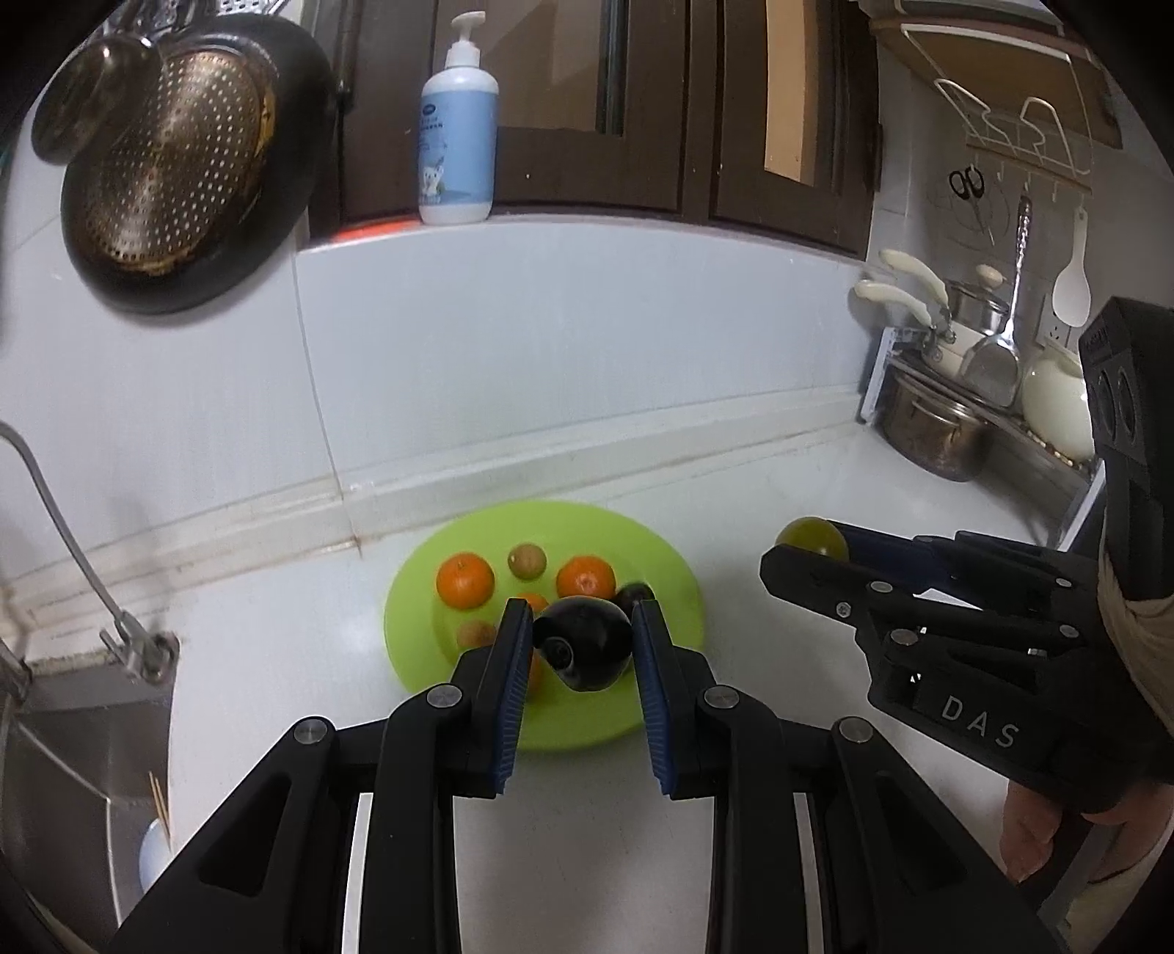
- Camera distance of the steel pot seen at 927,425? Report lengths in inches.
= 19.2
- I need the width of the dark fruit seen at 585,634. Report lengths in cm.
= 2.4
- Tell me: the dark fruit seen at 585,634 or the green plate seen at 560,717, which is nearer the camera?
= dark fruit
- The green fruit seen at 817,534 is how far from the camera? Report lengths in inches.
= 5.8
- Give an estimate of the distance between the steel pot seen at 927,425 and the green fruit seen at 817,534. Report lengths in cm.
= 53.3
